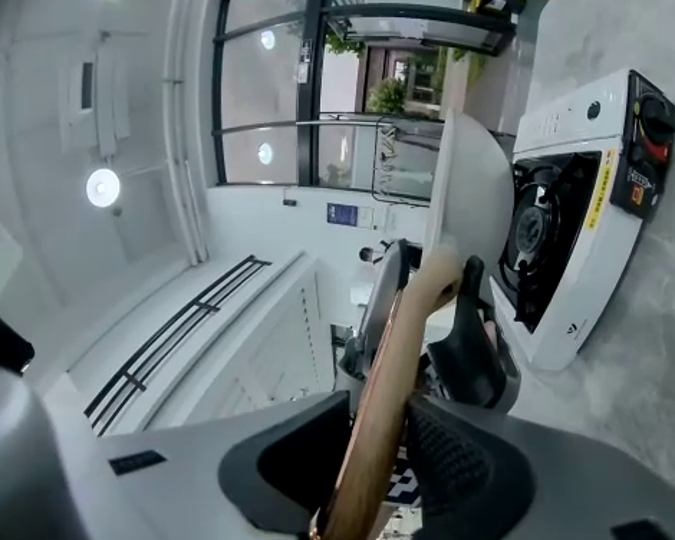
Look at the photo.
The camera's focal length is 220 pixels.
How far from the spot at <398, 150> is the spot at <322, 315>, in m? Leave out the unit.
2.607
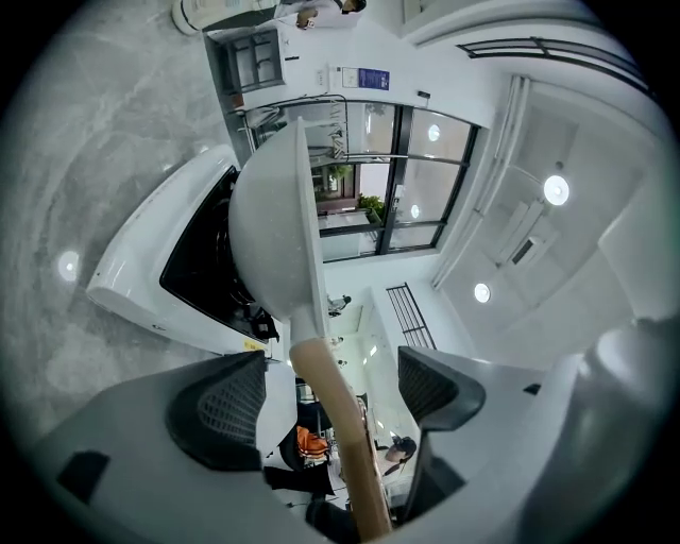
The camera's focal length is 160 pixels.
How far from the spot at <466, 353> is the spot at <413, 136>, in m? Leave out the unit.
4.784
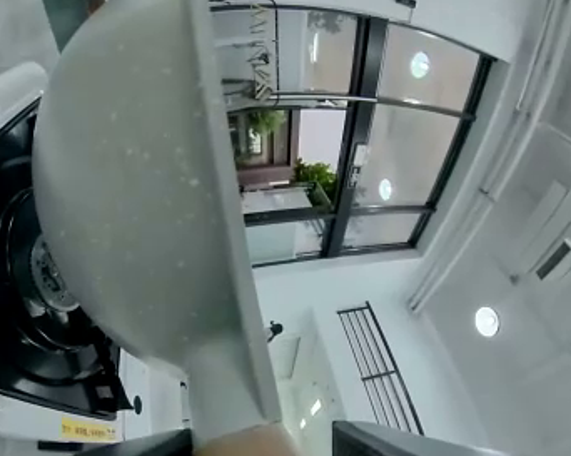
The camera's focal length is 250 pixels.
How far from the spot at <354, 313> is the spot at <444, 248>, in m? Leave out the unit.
1.870
